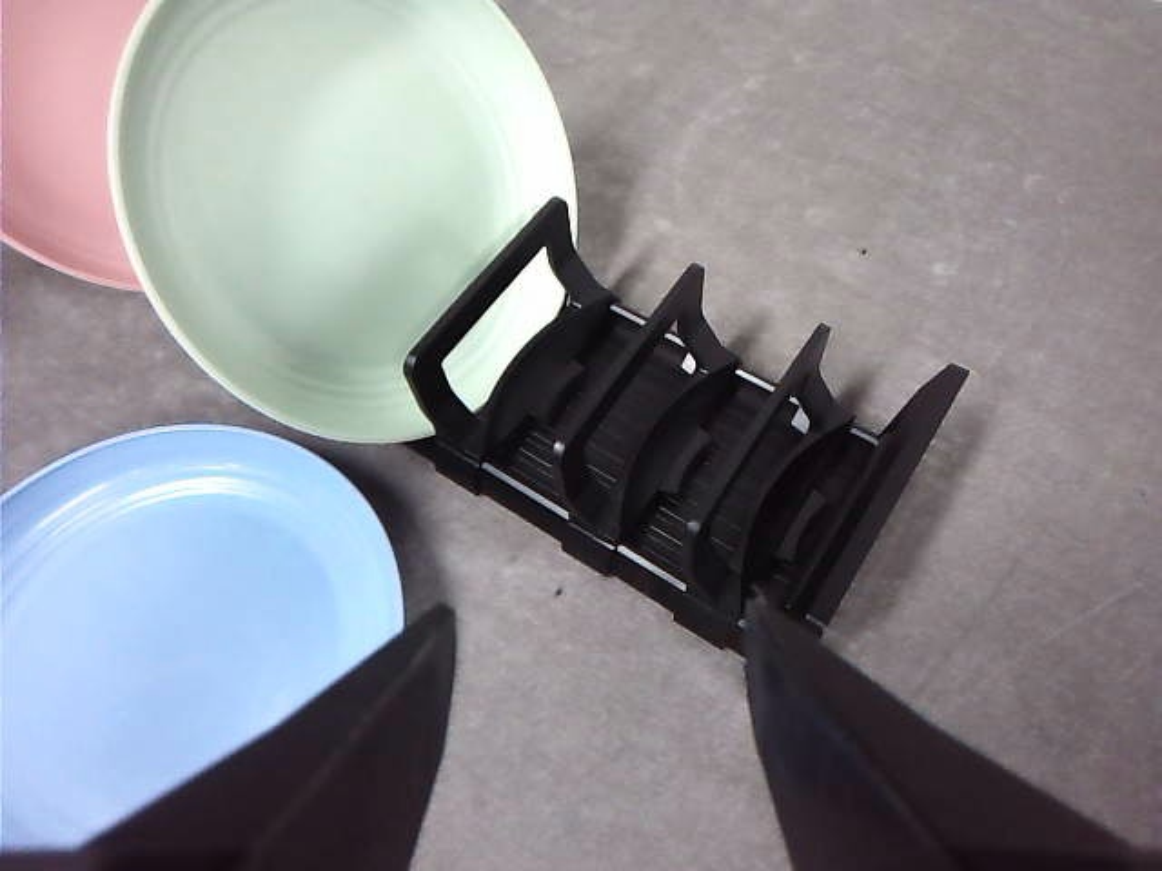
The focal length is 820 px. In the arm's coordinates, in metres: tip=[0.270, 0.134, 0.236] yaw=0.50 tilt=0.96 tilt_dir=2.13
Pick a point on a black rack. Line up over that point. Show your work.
Black rack: at (728, 467)
Going straight down, the gripper lands at: (634, 837)
Gap right in the picture: about 0.036 m
Gap up in the picture: about 0.106 m
Picture right, in the arm's axes = (cos(yaw), sin(yaw)) = (cos(0.50), sin(0.50)) = (0.878, 0.479)
Picture up, in the arm's axes = (-sin(yaw), cos(yaw)) = (-0.479, 0.878)
Move = gap right * picture right + gap up * picture up = 0.036 * (0.878, 0.479) + 0.106 * (-0.479, 0.878) = (-0.019, 0.110) m
Target = tip + move = (0.270, 0.134) + (-0.019, 0.110) = (0.251, 0.244) m
Length of the move = sqrt((-0.019)^2 + 0.110^2) = 0.112 m
Lined up already (within 0.02 m)? 0.112 >= 0.02, so no
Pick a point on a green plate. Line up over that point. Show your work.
Green plate: at (324, 164)
Going straight down, the gripper lands at: (634, 837)
Gap right in the picture: about -0.120 m
Gap up in the picture: about 0.231 m
Picture right, in the arm's axes = (cos(yaw), sin(yaw)) = (cos(0.50), sin(0.50)) = (0.878, 0.479)
Picture up, in the arm's axes = (-sin(yaw), cos(yaw)) = (-0.479, 0.878)
Move = gap right * picture right + gap up * picture up = -0.120 * (0.878, 0.479) + 0.231 * (-0.479, 0.878) = (-0.216, 0.145) m
Target = tip + move = (0.270, 0.134) + (-0.216, 0.145) = (0.054, 0.279) m
Length of the move = sqrt((-0.216)^2 + 0.145^2) = 0.260 m
Lined up already (within 0.02 m)? 0.260 >= 0.02, so no
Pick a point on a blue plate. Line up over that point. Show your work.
Blue plate: at (200, 572)
Going straight down, the gripper lands at: (634, 837)
Gap right in the picture: about -0.180 m
Gap up in the picture: about 0.097 m
Picture right, in the arm's axes = (cos(yaw), sin(yaw)) = (cos(0.50), sin(0.50)) = (0.878, 0.479)
Picture up, in the arm's axes = (-sin(yaw), cos(yaw)) = (-0.479, 0.878)
Move = gap right * picture right + gap up * picture up = -0.180 * (0.878, 0.479) + 0.097 * (-0.479, 0.878) = (-0.205, -0.001) m
Target = tip + move = (0.270, 0.134) + (-0.205, -0.001) = (0.065, 0.133) m
Length of the move = sqrt((-0.205)^2 + (-0.001)^2) = 0.205 m
Lined up already (within 0.02 m)? 0.205 >= 0.02, so no
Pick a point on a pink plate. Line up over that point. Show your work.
Pink plate: at (62, 44)
Going straight down, the gripper lands at: (634, 837)
Gap right in the picture: about -0.252 m
Gap up in the picture: about 0.308 m
Picture right, in the arm's axes = (cos(yaw), sin(yaw)) = (cos(0.50), sin(0.50)) = (0.878, 0.479)
Picture up, in the arm's axes = (-sin(yaw), cos(yaw)) = (-0.479, 0.878)
Move = gap right * picture right + gap up * picture up = -0.252 * (0.878, 0.479) + 0.308 * (-0.479, 0.878) = (-0.369, 0.150) m
Target = tip + move = (0.270, 0.134) + (-0.369, 0.150) = (-0.099, 0.284) m
Length of the move = sqrt((-0.369)^2 + 0.150^2) = 0.398 m
Lined up already (within 0.02 m)? 0.398 >= 0.02, so no
